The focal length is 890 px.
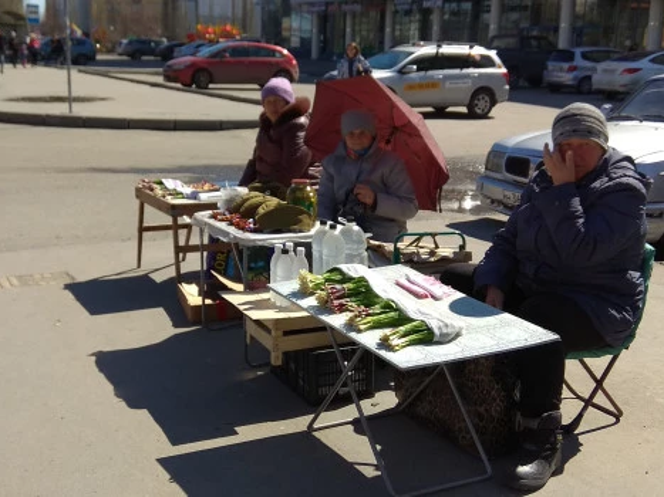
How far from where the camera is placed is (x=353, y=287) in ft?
13.3

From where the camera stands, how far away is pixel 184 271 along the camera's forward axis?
24.2 ft

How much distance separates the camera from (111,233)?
29.0 feet

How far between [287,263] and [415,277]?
0.86 metres

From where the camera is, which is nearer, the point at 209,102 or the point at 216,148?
the point at 216,148

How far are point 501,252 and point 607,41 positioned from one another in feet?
134

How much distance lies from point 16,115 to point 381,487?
1712cm

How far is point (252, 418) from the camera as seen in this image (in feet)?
14.9

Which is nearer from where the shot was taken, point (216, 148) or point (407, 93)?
point (216, 148)

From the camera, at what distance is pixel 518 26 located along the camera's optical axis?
4685 centimetres

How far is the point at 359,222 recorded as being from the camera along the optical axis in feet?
19.1

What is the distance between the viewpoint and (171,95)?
25.9m

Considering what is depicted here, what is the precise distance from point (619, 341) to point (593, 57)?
31.2m

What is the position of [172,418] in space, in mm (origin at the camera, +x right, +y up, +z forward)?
(-808, -862, 4531)

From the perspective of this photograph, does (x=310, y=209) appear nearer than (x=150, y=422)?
No

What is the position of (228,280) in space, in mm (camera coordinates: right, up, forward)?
(-696, -214, 5984)

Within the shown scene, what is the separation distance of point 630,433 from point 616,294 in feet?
2.69

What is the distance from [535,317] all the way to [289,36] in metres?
69.4

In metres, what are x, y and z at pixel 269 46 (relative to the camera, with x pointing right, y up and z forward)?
(-2.36, 7.63, 33.62)

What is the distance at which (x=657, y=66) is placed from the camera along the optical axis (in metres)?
29.4

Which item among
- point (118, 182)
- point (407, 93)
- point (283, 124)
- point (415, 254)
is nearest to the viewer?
point (415, 254)

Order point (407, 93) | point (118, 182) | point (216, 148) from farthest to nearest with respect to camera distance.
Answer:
point (407, 93) > point (216, 148) > point (118, 182)

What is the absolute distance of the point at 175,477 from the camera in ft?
12.8
